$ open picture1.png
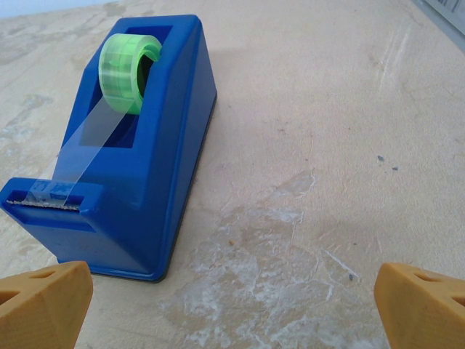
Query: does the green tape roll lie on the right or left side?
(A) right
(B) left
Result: (B)
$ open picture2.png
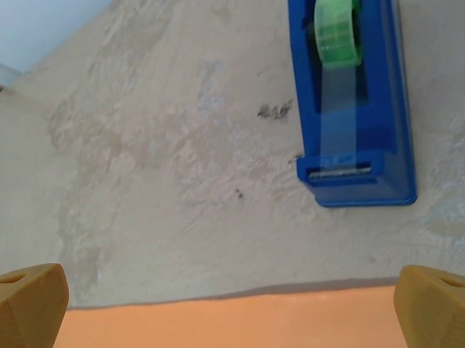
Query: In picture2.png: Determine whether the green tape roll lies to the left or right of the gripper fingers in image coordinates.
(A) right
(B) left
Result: (A)
